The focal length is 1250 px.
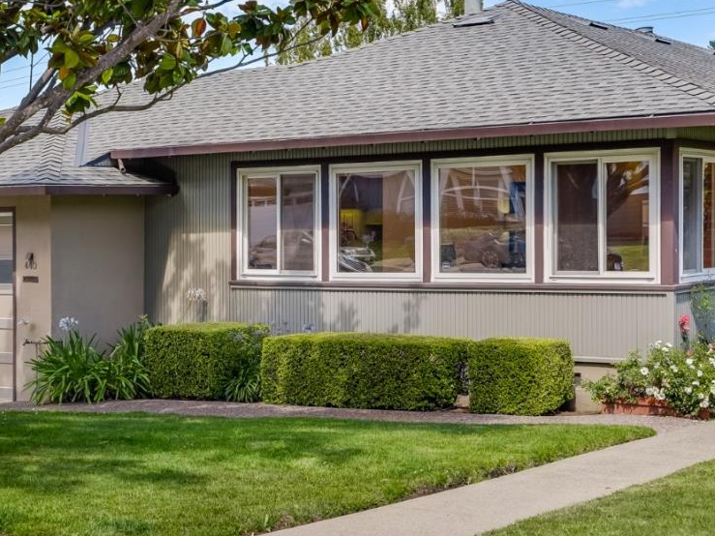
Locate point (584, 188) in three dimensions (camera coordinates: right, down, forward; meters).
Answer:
(2.38, -0.83, 13.01)

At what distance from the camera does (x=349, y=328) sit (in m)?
14.6

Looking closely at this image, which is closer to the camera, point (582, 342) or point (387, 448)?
point (387, 448)

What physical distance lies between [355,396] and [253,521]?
5858mm

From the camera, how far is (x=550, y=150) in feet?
43.1

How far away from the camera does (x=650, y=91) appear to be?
1268 cm

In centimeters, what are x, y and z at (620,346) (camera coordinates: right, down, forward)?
(269, 81, 1275)

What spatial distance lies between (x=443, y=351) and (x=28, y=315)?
5.51m

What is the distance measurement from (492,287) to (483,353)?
1.14 meters

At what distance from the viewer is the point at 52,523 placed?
24.5 feet

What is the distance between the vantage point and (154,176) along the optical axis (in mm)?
16184

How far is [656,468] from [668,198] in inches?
153

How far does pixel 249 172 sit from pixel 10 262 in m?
3.17

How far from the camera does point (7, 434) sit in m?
11.1

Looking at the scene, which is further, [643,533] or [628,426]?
[628,426]

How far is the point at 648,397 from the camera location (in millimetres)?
12190

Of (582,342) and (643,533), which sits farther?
(582,342)

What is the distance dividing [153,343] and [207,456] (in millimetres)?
5339

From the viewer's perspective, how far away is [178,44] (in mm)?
11057

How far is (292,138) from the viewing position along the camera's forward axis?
47.0 ft

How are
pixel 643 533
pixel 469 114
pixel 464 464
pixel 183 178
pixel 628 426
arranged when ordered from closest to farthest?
pixel 643 533, pixel 464 464, pixel 628 426, pixel 469 114, pixel 183 178

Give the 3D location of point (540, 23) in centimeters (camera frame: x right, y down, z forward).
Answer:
(241, -321, 1632)

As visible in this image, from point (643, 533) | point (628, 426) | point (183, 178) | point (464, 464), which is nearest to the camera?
point (643, 533)
